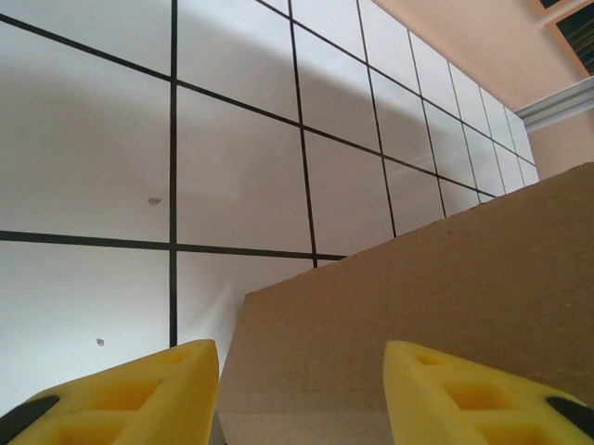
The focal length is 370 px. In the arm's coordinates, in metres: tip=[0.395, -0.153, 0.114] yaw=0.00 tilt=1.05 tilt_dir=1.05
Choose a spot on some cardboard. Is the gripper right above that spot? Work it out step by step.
Cardboard: at (489, 286)
Spot straight below the gripper: (149, 363)
Gap right in the picture ≈ 0.038 m
Gap up in the picture ≈ 0.018 m
Picture right, in the arm's axes = (cos(yaw), sin(yaw)) = (cos(0.00), sin(0.00)) = (1.000, 0.000)
Picture up, in the arm's axes = (-sin(yaw), cos(yaw)) = (0.000, 1.000)
Move = gap right × picture right + gap up × picture up = 0.038 × (1.000, 0.000) + 0.018 × (0.000, 1.000) = (0.038, 0.018) m
New position = tip + move = (0.395, -0.153) + (0.038, 0.018) = (0.433, -0.135) m
Length of the move = √(0.038² + 0.018²) = 0.042 m
Lined up (within 0.02 m)? 0.042 ≥ 0.02, so no
